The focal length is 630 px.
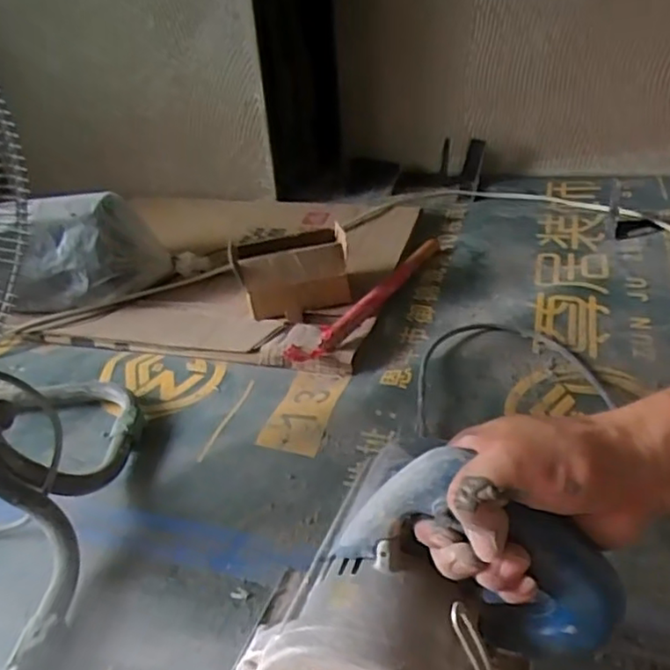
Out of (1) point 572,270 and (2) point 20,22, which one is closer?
(1) point 572,270

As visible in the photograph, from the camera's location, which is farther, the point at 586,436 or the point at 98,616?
the point at 98,616

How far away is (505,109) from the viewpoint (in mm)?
1077

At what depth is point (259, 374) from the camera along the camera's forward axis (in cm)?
74.1

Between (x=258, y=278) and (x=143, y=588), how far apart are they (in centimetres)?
38.7

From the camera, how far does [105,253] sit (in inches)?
32.89

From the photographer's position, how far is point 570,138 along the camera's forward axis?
109.3 cm

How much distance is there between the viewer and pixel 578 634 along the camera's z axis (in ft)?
1.07

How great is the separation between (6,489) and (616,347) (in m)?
0.64

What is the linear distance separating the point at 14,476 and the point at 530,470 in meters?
0.45

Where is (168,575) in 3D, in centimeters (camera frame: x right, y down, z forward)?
(-14.2, 20.5, 53.4)

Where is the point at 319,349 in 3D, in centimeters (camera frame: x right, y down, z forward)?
(-1.8, 1.7, 72.5)

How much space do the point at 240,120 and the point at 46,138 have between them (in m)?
0.41

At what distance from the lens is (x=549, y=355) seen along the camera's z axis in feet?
2.35

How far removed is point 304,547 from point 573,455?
317 millimetres

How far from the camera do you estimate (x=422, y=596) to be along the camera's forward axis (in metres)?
0.34

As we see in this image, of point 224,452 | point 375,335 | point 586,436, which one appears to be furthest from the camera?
point 375,335

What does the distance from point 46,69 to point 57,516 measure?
843mm

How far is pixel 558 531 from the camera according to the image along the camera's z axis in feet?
1.04

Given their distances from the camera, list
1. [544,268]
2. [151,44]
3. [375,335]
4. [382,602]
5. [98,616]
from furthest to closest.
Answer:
[151,44] → [544,268] → [375,335] → [98,616] → [382,602]

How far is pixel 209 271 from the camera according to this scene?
0.91m

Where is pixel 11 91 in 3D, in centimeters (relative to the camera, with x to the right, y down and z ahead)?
(-57.7, -43.4, 112.2)

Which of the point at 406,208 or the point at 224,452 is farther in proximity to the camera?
the point at 406,208
